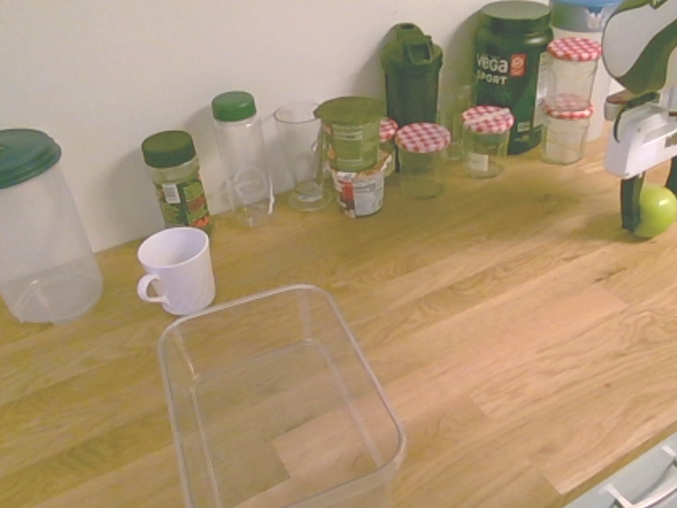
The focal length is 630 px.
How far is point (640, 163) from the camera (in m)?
0.775
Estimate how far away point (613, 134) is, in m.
0.749
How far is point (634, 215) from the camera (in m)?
0.833
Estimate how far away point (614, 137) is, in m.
0.751
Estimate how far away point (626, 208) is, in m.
0.839
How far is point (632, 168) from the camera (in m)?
0.769
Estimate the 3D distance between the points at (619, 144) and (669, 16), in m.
0.203
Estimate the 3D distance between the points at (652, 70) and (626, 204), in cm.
25.3
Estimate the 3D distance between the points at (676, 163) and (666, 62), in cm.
28.5
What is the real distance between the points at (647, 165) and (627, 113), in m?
0.079
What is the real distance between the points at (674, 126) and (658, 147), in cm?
3.6
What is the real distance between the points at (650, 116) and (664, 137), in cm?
5.0
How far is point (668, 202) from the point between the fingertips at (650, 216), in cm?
4.1
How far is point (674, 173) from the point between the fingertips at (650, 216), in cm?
6.6
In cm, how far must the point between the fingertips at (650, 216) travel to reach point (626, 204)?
6.8
